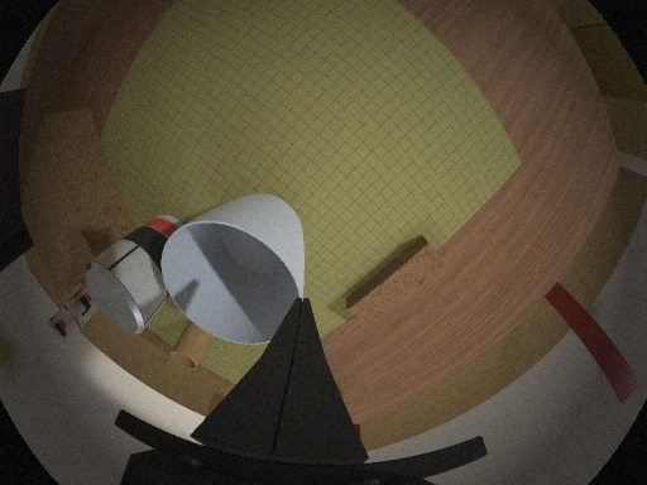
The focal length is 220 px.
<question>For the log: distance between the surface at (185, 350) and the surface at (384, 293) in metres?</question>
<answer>0.243 m.</answer>
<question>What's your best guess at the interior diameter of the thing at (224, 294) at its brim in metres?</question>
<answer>0.095 m.</answer>
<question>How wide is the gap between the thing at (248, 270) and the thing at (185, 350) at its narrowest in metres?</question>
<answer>0.118 m.</answer>
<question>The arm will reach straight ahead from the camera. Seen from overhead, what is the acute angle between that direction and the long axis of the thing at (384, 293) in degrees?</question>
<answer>39 deg.</answer>
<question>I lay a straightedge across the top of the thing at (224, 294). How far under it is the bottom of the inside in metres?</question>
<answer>0.084 m.</answer>
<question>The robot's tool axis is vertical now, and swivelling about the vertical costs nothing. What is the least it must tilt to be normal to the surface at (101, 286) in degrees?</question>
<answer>0 deg.</answer>
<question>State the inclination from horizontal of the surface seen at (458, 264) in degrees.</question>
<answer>0 deg.</answer>
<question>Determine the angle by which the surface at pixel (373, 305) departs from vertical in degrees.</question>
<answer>90 deg.</answer>
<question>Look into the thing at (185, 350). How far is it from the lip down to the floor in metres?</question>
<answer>0.060 m.</answer>
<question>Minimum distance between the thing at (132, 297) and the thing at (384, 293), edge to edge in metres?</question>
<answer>0.170 m.</answer>
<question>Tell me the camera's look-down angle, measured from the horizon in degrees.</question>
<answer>64 deg.</answer>
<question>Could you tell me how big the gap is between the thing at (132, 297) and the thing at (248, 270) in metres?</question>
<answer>0.027 m.</answer>
